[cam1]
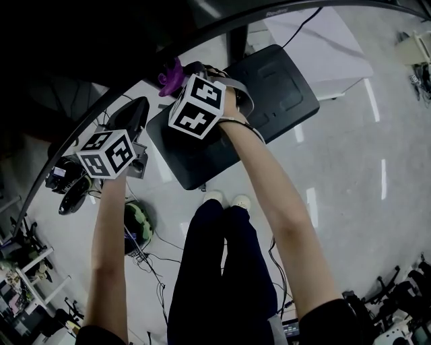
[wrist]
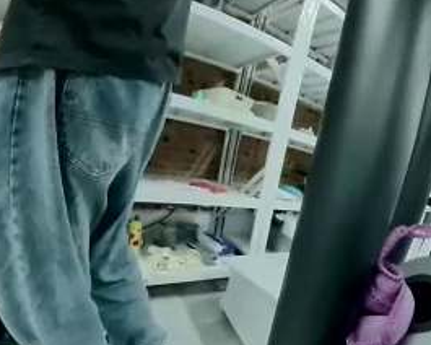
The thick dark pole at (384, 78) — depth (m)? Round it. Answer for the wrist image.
0.09 m.
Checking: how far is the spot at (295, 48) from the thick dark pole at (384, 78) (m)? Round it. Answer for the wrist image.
1.37 m.
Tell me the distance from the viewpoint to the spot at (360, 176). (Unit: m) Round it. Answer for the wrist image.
0.10 m.
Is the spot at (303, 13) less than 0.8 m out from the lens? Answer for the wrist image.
No.
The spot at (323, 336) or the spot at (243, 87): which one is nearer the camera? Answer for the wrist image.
The spot at (323, 336).
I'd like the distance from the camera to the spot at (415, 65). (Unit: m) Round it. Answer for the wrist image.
0.09 m.
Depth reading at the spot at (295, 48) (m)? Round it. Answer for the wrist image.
1.27 m.
